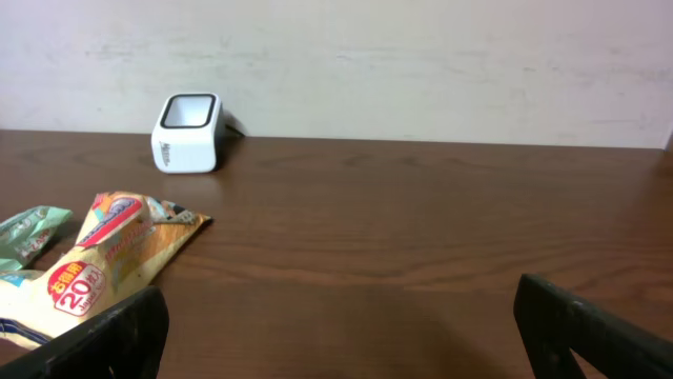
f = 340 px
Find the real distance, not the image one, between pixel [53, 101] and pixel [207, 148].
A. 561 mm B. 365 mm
B
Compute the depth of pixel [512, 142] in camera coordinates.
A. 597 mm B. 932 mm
A
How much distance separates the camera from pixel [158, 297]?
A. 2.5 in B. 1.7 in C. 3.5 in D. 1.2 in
C
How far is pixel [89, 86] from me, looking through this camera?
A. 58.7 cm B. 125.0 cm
A
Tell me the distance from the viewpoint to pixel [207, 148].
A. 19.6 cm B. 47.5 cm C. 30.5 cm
B
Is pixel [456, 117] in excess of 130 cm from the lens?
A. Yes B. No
B
